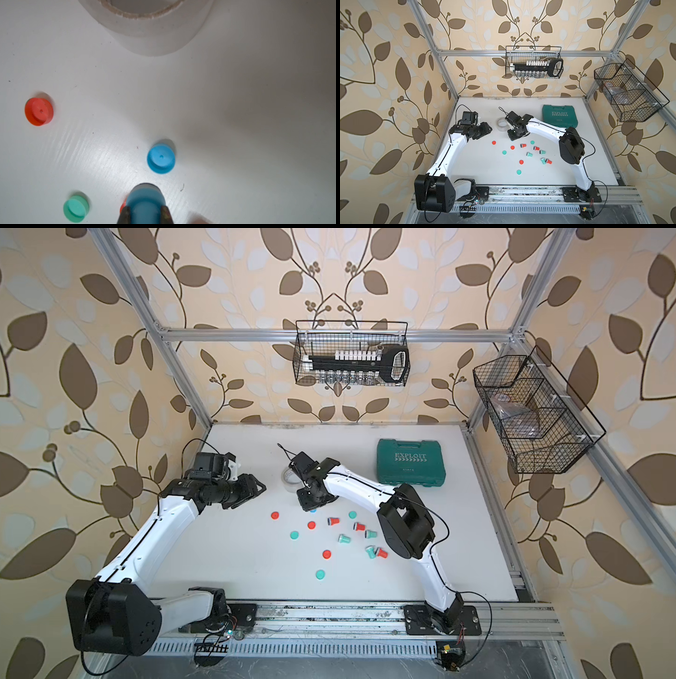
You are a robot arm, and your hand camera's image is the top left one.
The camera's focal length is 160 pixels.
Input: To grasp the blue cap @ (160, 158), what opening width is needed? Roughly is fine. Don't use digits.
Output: Twenty-six millimetres.
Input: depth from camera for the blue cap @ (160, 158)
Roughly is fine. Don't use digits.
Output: One hundred forty-eight millimetres.
